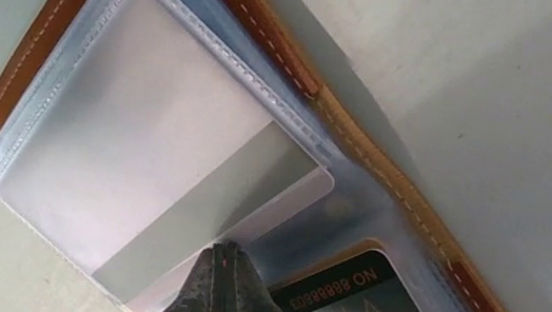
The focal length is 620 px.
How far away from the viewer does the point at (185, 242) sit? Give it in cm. about 15 cm
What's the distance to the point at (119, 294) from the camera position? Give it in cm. about 17 cm
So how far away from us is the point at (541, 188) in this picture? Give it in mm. about 113 mm
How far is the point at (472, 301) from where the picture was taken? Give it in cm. about 13 cm
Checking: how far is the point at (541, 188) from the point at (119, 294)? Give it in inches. about 4 in
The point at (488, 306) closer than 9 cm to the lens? no
